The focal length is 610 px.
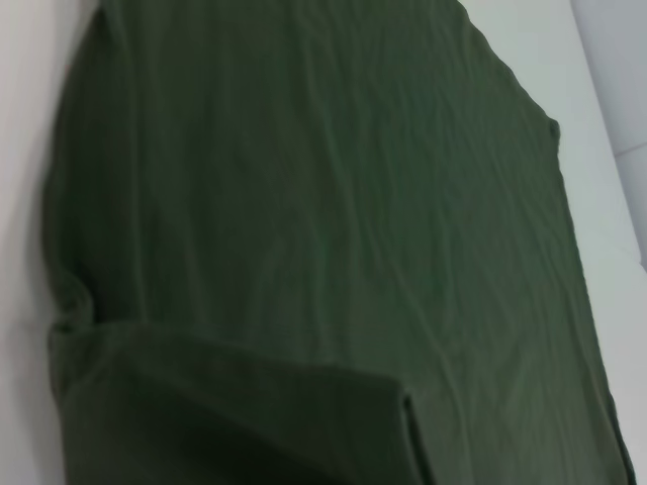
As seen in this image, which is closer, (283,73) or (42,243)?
(42,243)

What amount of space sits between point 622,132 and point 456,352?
2.210 feet

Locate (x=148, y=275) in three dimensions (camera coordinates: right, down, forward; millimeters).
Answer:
(-55, 10, 200)

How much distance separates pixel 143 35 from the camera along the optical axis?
0.231 metres

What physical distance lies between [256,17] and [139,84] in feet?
0.331

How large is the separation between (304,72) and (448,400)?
186 mm

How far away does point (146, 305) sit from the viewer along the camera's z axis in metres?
0.196

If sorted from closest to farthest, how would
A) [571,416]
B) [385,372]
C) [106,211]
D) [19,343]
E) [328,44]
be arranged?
[19,343] → [106,211] → [385,372] → [328,44] → [571,416]

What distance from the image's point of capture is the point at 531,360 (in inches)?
16.50

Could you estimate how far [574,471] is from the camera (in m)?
0.415

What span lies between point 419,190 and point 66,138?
0.226 metres

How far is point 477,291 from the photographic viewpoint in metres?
0.391

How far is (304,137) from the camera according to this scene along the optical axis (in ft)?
0.980

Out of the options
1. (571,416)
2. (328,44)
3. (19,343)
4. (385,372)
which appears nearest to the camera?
(19,343)

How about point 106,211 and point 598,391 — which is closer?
point 106,211

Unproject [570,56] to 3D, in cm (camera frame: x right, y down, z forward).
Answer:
(34.2, -25.5, 83.7)

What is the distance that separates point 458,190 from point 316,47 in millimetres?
145

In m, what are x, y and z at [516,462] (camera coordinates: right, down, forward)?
(0.115, 0.125, 0.358)

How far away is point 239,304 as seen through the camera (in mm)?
230

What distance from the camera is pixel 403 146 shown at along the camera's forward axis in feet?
1.237

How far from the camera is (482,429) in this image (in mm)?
340

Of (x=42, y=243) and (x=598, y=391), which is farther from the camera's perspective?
(x=598, y=391)

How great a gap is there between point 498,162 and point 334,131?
21.9 centimetres
